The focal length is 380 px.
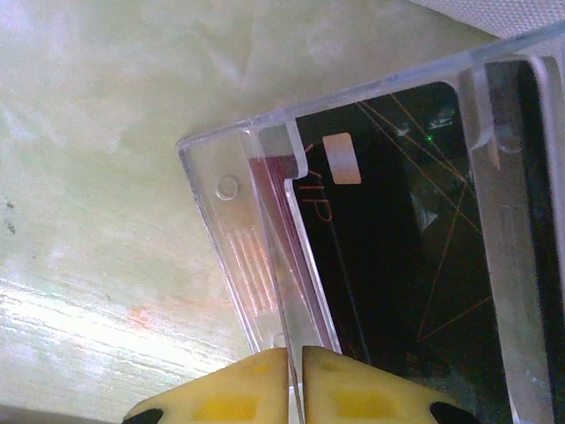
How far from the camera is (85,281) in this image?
0.424 ft

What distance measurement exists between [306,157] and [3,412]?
14.4 centimetres

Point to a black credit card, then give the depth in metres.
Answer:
(394, 226), 0.076 metres

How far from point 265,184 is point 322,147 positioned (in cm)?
4.5

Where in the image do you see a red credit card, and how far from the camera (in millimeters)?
(281, 235), 128 millimeters

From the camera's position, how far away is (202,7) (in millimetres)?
114

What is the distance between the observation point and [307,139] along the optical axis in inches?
3.35

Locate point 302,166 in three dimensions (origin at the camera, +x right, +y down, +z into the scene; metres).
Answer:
(0.005, -0.011, 0.089)

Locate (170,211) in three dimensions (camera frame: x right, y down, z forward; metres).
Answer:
(-0.037, 0.000, 0.127)

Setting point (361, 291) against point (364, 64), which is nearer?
point (361, 291)

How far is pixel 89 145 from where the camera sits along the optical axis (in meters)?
0.12

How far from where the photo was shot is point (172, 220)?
0.13 meters

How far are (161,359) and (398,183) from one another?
11.1 centimetres

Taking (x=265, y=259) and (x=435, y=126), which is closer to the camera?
(x=435, y=126)

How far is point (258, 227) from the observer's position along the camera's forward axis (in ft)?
0.43

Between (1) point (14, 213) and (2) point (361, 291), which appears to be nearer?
(2) point (361, 291)

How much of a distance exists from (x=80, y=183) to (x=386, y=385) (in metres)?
0.11

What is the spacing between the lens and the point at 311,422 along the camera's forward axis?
60 millimetres

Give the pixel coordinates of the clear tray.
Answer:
[218,186]

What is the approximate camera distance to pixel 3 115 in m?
0.12
